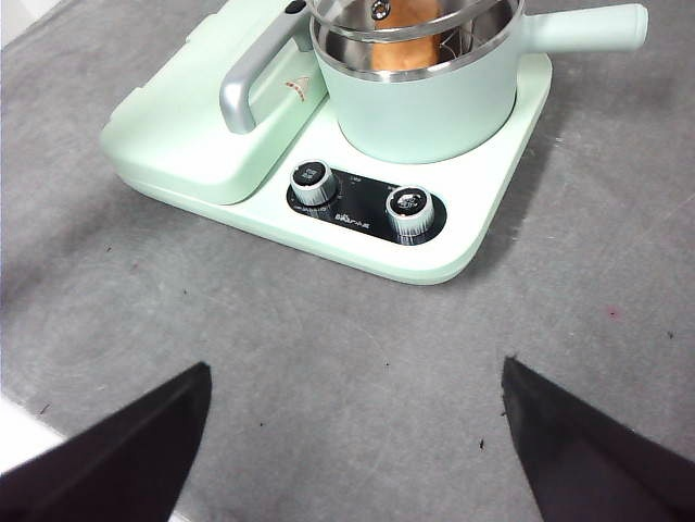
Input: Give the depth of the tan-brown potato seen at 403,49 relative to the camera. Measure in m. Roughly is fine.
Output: 0.35
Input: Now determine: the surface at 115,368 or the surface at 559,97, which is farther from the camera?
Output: surface at 559,97
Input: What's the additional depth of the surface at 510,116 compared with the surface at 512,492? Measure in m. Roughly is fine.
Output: 0.09
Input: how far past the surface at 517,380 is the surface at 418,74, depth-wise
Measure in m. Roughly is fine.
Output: 0.21
